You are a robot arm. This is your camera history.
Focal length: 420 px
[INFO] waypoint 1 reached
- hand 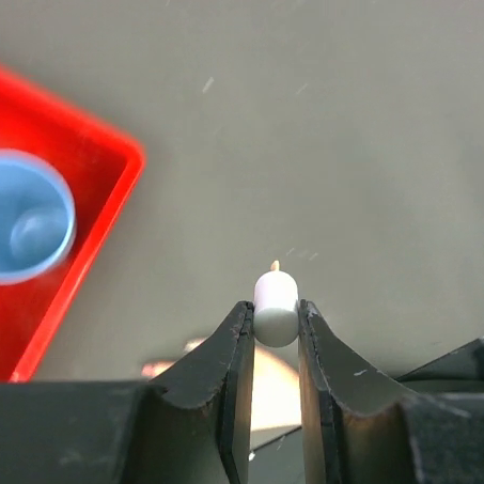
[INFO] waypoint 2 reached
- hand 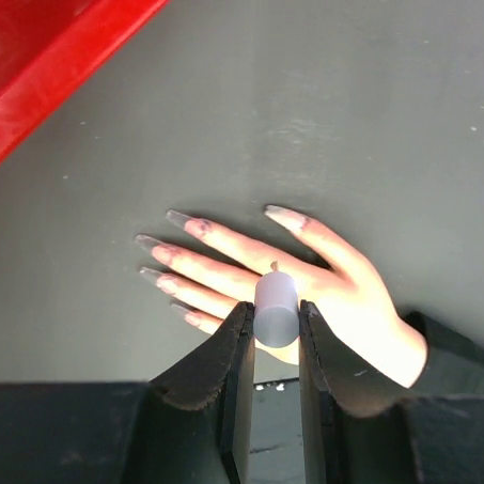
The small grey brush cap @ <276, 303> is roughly 1.3 centimetres across.
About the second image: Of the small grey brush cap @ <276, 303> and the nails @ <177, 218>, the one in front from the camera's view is the small grey brush cap.
